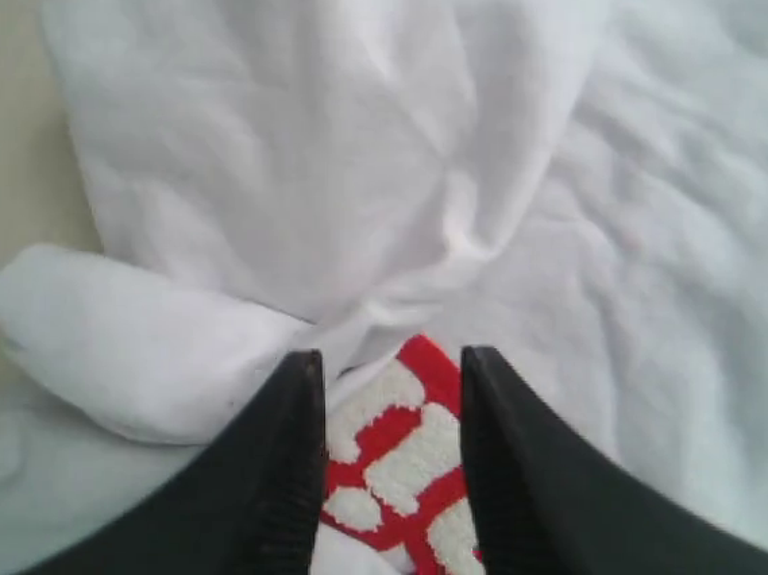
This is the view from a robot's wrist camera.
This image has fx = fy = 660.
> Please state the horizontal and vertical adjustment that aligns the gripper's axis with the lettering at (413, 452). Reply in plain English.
Aligning the claw with the lettering at (413, 452) in the gripper's own frame takes 0.3 in to the right and 2.8 in down.
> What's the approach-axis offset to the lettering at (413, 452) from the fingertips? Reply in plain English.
Projected onto the approach axis, the distance from the fingertips to the lettering at (413, 452) comes to 2.8 in.
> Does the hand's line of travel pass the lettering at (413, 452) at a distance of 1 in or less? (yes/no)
No
